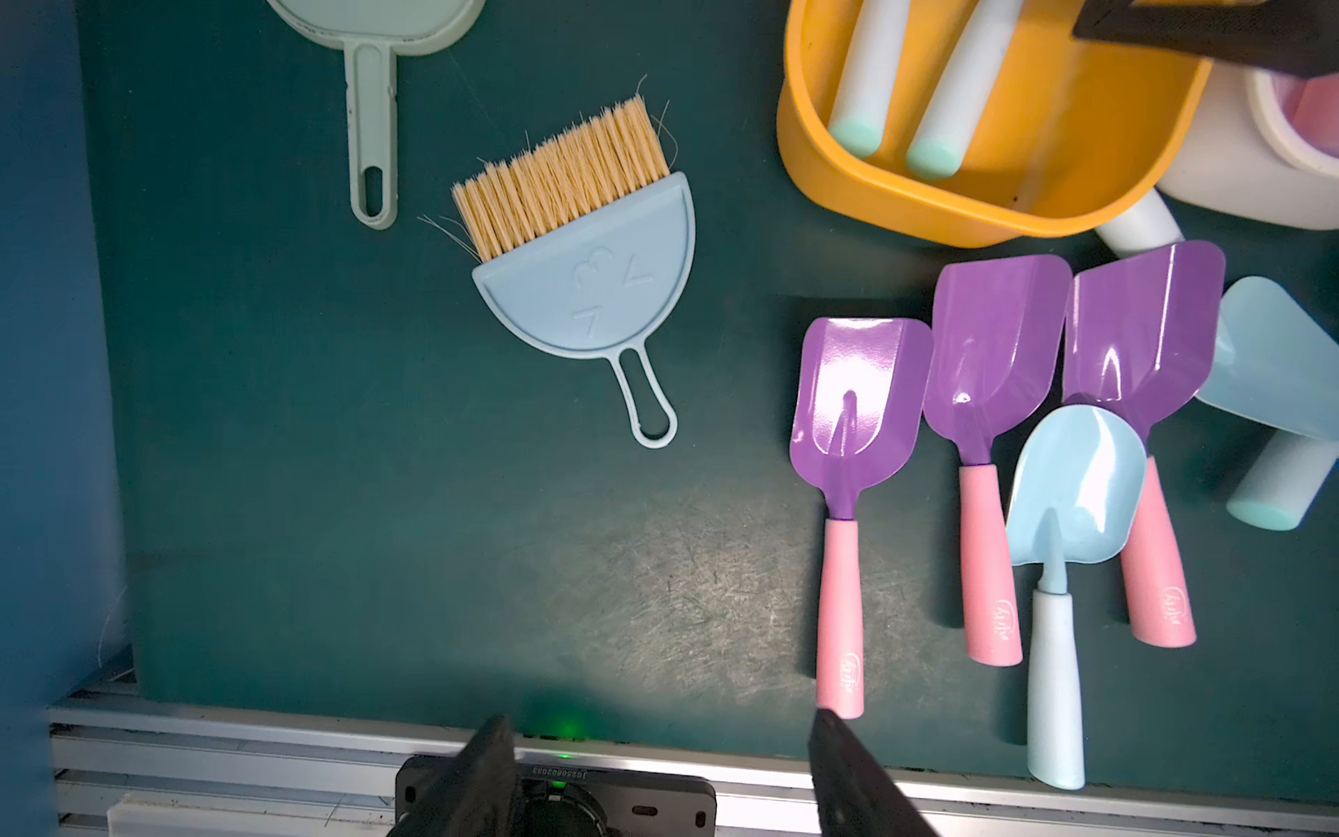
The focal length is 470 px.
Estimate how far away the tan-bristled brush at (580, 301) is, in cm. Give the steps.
Actual span ≈ 10.4 cm
Edges: (514, 333), (693, 249)
Apparent span = √((693 − 514)² + (333 − 249)²) = 198 px
Depth = focal length × actual span ÷ apparent span = 470 × 10.4 ÷ 198 = 24.7 cm
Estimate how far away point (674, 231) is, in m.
0.25
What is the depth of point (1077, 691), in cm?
26.8
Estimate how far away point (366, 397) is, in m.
0.26
